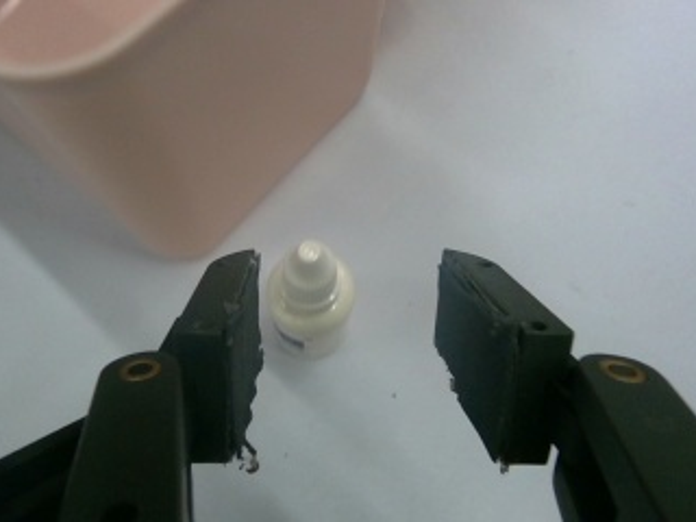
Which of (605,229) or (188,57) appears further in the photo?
(605,229)

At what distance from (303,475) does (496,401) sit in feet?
0.43

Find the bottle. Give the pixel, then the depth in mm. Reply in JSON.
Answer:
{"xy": [312, 314], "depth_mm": 152}

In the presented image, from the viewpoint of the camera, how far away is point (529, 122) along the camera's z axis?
253 millimetres

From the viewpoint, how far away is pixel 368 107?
250 millimetres

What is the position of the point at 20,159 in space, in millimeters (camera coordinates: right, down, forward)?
(-167, -52, 227)

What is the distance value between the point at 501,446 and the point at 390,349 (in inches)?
5.05

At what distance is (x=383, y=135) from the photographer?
0.802 feet

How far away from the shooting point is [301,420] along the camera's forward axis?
19.3 cm

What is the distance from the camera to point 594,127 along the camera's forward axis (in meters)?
0.25

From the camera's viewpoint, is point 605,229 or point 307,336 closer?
point 307,336

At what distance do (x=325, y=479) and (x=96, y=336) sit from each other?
0.12 m

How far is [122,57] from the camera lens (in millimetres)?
100

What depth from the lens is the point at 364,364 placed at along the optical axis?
0.20m

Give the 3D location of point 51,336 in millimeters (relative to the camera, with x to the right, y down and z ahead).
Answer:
(-131, 33, 197)

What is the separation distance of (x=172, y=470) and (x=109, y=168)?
10.9cm

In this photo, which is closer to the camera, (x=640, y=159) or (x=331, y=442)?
(x=331, y=442)

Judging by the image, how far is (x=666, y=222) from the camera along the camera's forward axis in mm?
236

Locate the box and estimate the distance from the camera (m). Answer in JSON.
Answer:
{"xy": [175, 120], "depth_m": 0.132}
